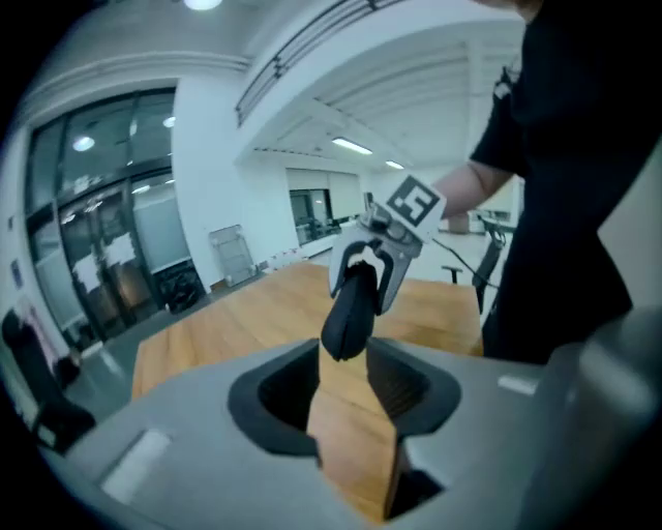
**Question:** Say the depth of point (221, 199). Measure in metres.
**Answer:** 2.30 m

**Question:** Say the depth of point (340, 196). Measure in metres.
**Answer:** 4.94 m

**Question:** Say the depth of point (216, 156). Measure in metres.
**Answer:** 2.04 m

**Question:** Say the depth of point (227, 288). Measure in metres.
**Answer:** 2.45 m

